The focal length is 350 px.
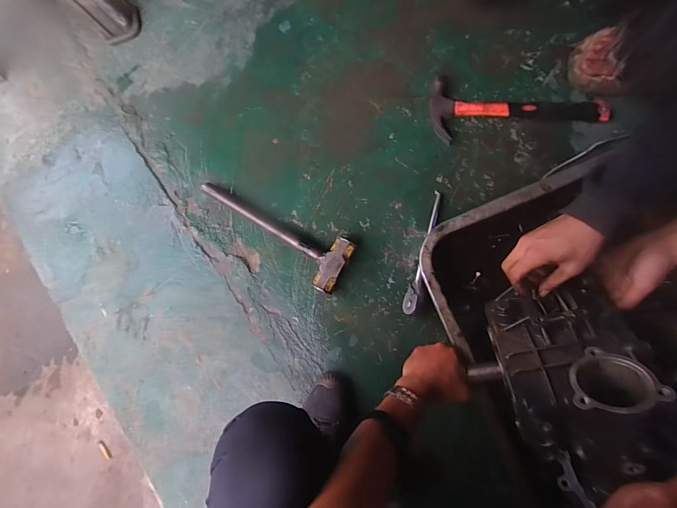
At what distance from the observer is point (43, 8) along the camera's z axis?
2.802ft

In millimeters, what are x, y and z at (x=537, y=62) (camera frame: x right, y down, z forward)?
(377, -363, 661)

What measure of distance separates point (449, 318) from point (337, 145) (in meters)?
0.43

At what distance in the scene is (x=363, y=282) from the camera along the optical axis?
0.71 metres

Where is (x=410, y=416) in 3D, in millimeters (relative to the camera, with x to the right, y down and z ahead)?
(95, 213, 457)

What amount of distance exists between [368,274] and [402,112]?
1.114 ft

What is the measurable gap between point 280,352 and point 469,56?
2.301 ft

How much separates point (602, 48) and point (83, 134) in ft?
3.52

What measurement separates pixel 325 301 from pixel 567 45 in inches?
26.27

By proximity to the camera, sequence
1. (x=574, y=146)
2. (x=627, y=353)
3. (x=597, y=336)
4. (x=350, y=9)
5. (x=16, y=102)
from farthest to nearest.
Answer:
(x=16, y=102) → (x=350, y=9) → (x=574, y=146) → (x=597, y=336) → (x=627, y=353)

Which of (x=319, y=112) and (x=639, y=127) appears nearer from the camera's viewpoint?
(x=639, y=127)

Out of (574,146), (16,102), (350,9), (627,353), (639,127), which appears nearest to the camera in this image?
(627,353)

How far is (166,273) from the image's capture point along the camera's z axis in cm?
76.7

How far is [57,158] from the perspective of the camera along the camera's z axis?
826 mm

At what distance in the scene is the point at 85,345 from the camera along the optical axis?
0.78m

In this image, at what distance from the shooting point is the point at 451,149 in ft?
2.27

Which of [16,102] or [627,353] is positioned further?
[16,102]

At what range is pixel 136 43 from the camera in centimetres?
81.8

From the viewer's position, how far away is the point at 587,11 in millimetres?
627

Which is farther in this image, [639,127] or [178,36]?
[178,36]

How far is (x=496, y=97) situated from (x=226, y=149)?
565 millimetres

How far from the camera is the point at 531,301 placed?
519 mm

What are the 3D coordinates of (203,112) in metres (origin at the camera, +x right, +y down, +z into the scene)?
(-0.305, -0.320, 0.788)
